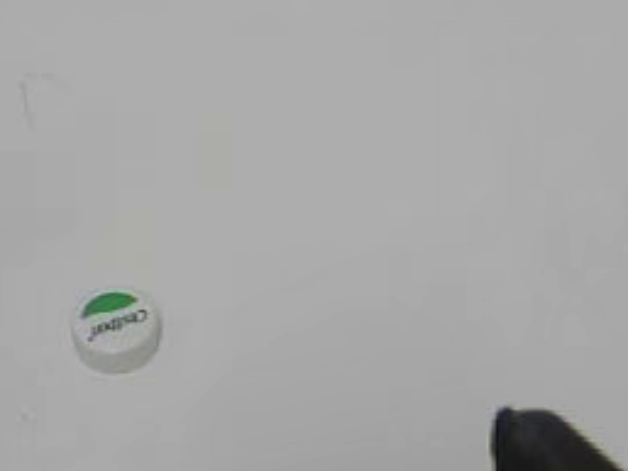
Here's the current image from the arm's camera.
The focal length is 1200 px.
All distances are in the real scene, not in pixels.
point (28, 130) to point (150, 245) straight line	0.086 metres
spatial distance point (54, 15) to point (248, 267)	0.180 metres
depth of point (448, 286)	0.469 metres
